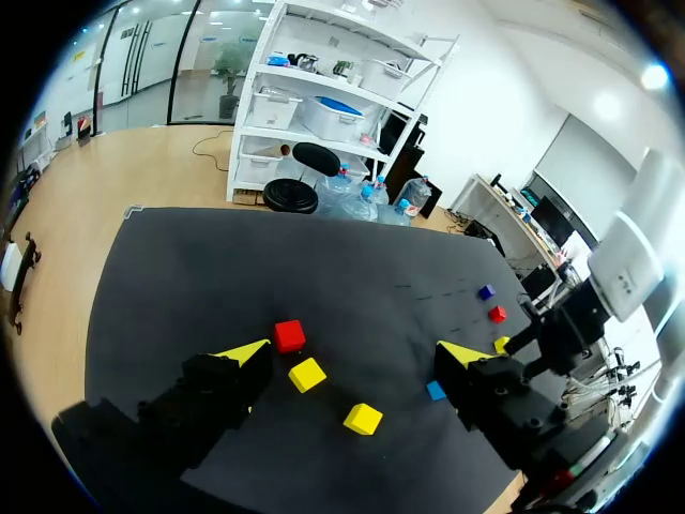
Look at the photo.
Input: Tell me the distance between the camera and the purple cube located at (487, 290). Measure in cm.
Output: The z-distance from the camera to the purple cube located at (487, 290) is 50.6 cm.
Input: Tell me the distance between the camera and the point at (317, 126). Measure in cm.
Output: The z-distance from the camera to the point at (317, 126) is 127.1 cm.
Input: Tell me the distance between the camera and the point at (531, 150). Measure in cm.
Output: The z-distance from the camera to the point at (531, 150) is 207.9 cm.
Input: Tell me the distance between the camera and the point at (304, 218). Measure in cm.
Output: The z-distance from the camera to the point at (304, 218) is 44.1 cm.
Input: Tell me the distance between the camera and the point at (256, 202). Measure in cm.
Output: The z-distance from the camera to the point at (256, 202) is 149.7 cm.
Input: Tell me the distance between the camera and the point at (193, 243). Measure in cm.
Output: The z-distance from the camera to the point at (193, 243) is 29.6 cm.
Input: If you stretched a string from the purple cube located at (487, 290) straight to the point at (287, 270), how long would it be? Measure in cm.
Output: Measured in 3D, the distance from the purple cube located at (487, 290) to the point at (287, 270) is 48.4 cm.
